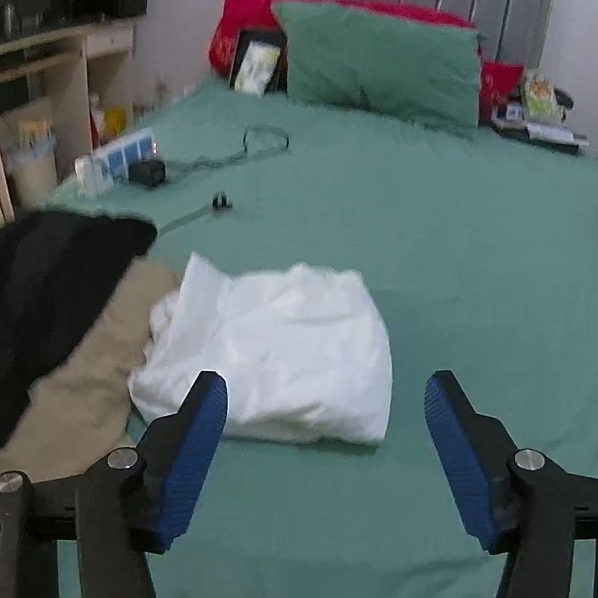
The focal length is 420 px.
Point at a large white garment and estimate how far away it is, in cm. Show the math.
Position in the image: (298, 344)
Opposite edges: (152, 338), (390, 362)
Apparent size = sqrt((390 - 152)^2 + (362 - 338)^2) = 239 px
Real size ≈ 23.0 cm
Distance from the camera = focal length * real size / apparent size = 420 * 23.0 / 239 = 40.4 cm
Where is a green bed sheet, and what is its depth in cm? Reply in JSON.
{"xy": [328, 559], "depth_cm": 27.0}
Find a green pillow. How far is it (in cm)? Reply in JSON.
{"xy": [355, 58], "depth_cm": 118.2}
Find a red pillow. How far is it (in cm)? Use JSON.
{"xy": [500, 80], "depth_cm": 129.7}
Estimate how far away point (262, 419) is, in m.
0.34
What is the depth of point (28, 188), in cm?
134.1
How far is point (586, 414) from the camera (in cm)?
40.5
